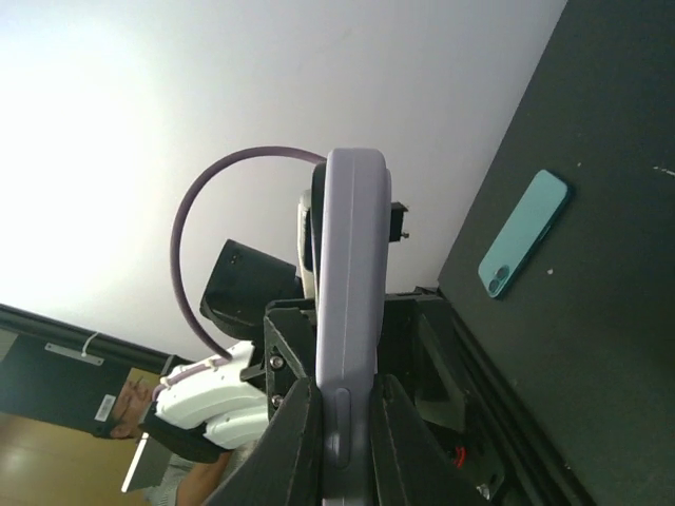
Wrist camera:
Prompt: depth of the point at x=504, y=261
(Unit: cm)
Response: It's about 47.2 cm away.

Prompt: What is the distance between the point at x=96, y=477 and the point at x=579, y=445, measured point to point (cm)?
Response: 383.2 cm or so.

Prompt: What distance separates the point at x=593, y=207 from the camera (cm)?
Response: Maybe 37.3 cm.

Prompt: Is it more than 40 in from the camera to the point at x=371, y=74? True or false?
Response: false

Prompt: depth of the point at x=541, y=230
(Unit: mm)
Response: Around 426 mm.

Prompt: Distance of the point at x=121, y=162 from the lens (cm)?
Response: The camera is 64.2 cm from the point at x=121, y=162.

